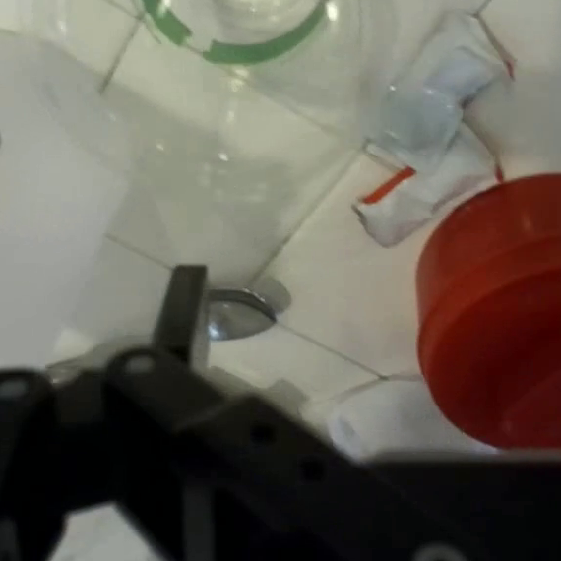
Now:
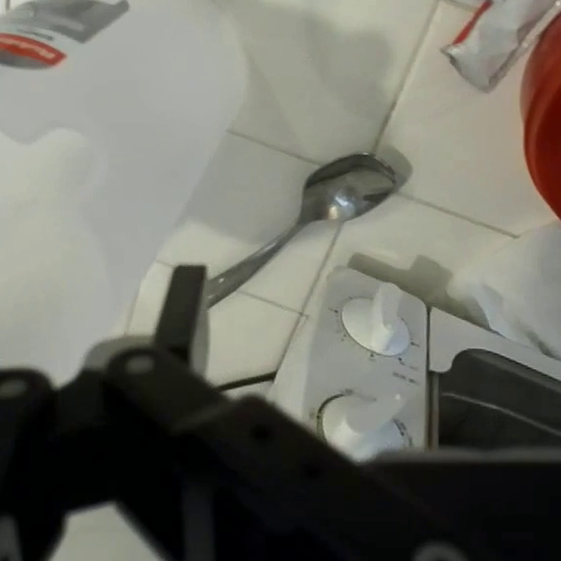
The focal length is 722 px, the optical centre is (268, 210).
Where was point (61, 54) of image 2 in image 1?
out of view
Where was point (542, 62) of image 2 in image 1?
[456, 254]
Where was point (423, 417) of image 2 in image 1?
out of view
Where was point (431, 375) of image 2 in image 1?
hidden
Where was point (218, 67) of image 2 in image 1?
[98, 188]
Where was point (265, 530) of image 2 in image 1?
on the gripper
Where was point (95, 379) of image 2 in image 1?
on the gripper
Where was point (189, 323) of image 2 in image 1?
on the gripper
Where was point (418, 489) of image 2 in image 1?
on the gripper
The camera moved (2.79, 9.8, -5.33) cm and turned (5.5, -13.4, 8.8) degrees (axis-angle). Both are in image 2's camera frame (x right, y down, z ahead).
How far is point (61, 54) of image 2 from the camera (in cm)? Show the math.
Match in image 1: out of view, so can't triangulate
Depth ≈ 25.1 cm
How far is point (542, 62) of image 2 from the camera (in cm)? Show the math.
Match in image 1: (456, 254)
Lens distortion: small
Corrected for the turn = (456, 254) rotated by (-5.5, 13.4, -8.8) degrees = (665, 285)
Shift in y = 285 - 62 = 223 px
Pixels from centre = 285 - 210 = 75 px
Depth = (focal length × move down - pixels from centre × move ahead) / shift = (722 × 9.8 - 75 × (-5.33)) / 223 = (7075.6 - (-399.75)) / 223 = 7475.35 / 223 = 33.5 cm
